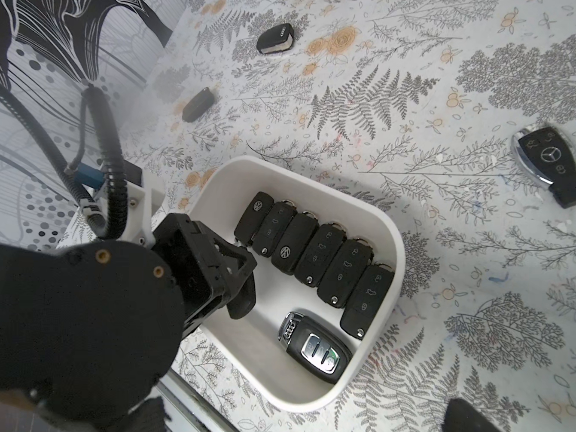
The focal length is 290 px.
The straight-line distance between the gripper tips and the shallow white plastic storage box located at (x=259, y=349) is 19.7 cm.
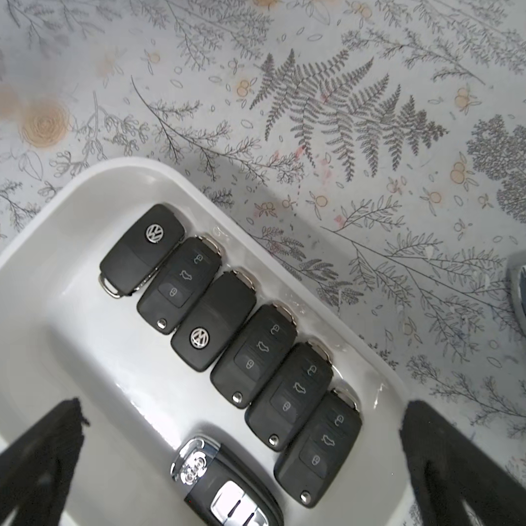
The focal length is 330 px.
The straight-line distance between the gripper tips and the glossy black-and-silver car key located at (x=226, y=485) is 15.6 cm.
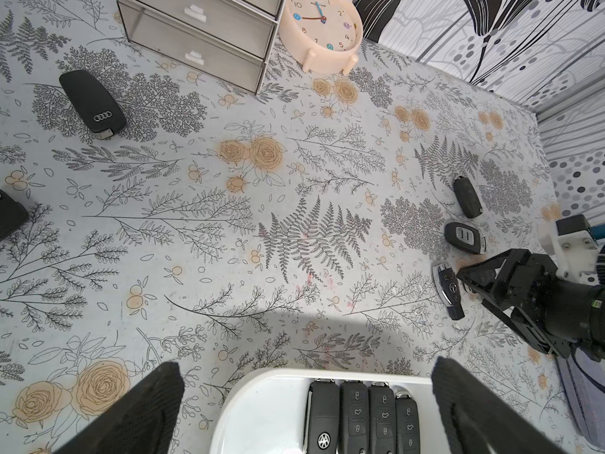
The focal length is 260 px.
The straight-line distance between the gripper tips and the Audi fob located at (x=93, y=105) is 29.6 cm.
